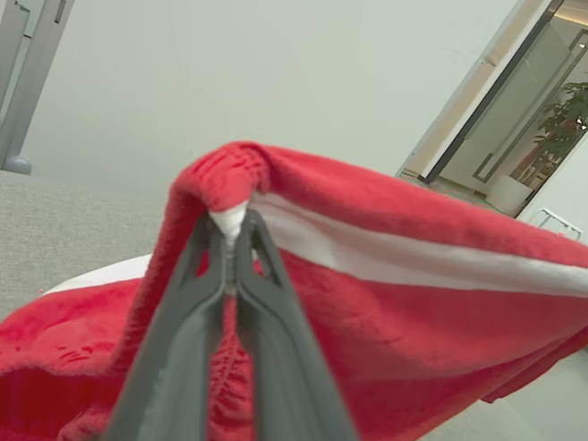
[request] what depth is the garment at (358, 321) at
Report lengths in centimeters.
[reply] That's 14.0 centimeters.
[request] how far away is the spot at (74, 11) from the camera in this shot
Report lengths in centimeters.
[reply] Approximately 58.3 centimeters.
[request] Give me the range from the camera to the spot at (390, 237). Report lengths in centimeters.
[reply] It's about 12.8 centimeters away.
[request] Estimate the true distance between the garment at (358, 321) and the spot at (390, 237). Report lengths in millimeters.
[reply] Around 30 millimeters.
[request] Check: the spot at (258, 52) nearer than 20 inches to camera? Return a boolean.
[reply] False
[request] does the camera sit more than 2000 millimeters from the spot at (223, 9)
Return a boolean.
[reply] False
